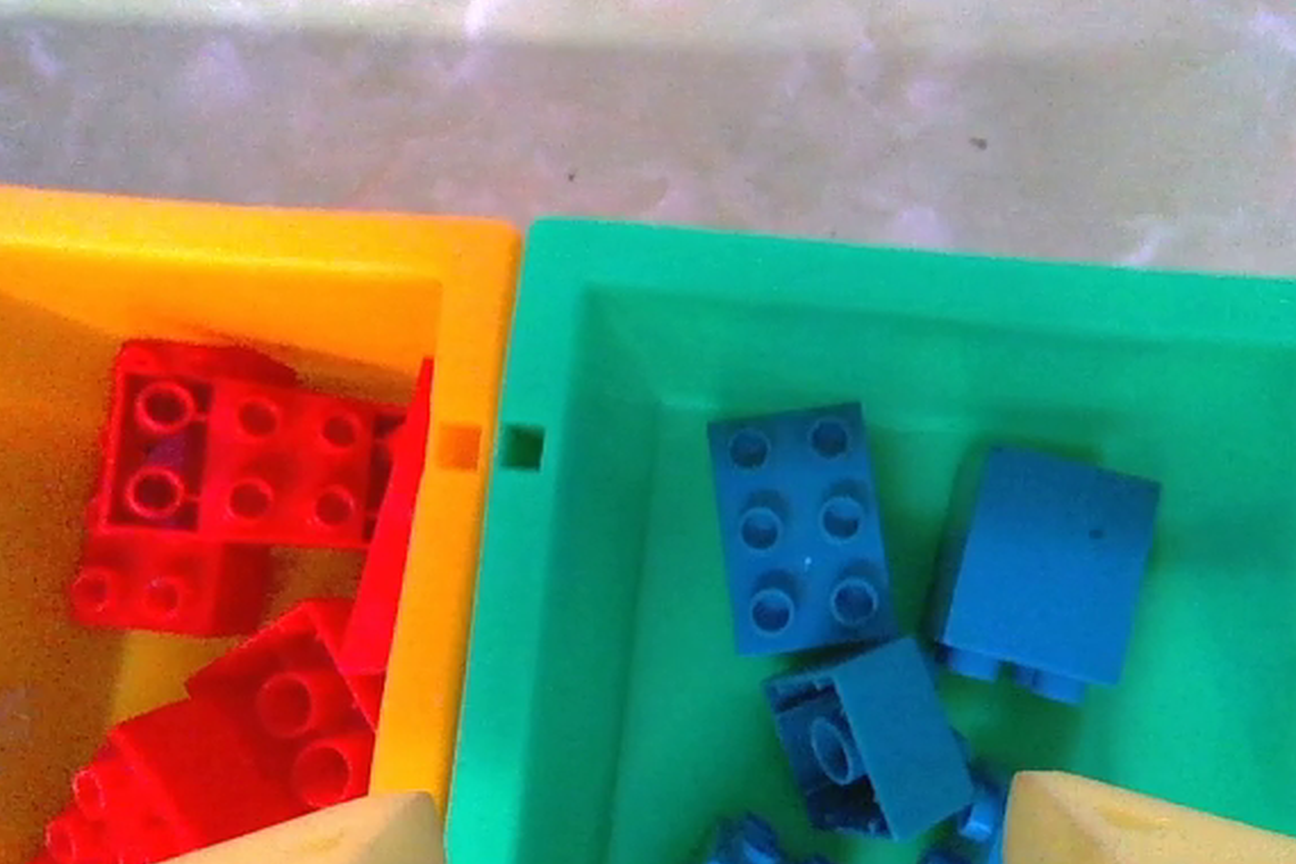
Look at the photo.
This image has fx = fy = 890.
Prompt: Filling the blank in 'the blue brick at pixel (1040, 601) is to the ___ of the blue block at pixel (806, 567)', which word makes it true, left or right?
Response: right

Prompt: If this photo were flipped vertically, which side of the blue brick at pixel (1040, 601) would the blue block at pixel (806, 567) appear on, right or left?
Response: left

